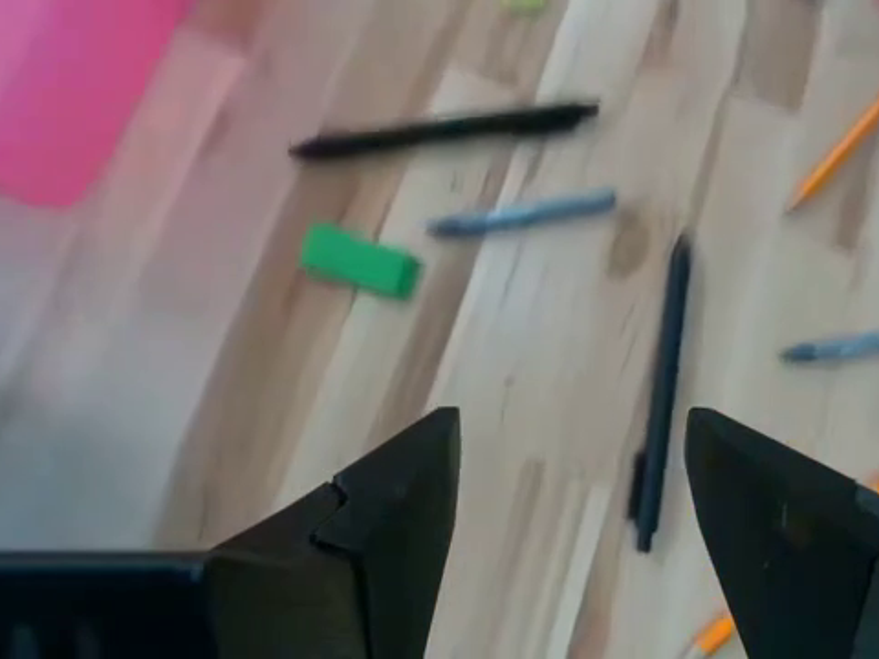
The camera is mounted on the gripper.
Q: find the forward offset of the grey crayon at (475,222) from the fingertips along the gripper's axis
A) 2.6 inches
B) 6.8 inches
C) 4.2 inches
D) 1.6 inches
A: B
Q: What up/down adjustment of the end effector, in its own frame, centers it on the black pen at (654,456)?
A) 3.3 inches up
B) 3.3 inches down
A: B
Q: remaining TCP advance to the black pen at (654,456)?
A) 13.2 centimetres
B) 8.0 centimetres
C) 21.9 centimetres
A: A
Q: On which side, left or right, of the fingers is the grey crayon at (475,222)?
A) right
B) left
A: B
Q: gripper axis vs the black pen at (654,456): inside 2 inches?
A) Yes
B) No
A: B
